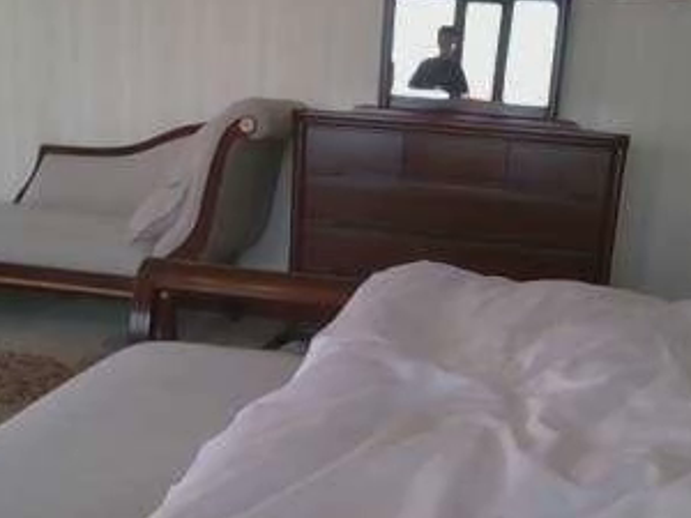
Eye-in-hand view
Compare point (471, 169) with point (183, 463): which one is closer to the camera?
Answer: point (183, 463)
Say the depth of point (240, 49). Answer in feet.
Answer: 12.2
point (519, 369) further from lens than point (595, 201)
Yes or no?
Answer: no
Point (275, 284) and point (277, 120): which one is nearer to the camera?
Answer: point (275, 284)
Could you work out the distance between point (275, 284) and point (471, 169)? Answer in feet.
Answer: 4.9
How long would a straight line from point (183, 463) to point (595, 201) be? Answer in feet.
Answer: 7.2
Report the point-to-point distance between point (277, 120) and point (519, 369). Answer in feet.
Answer: 7.0
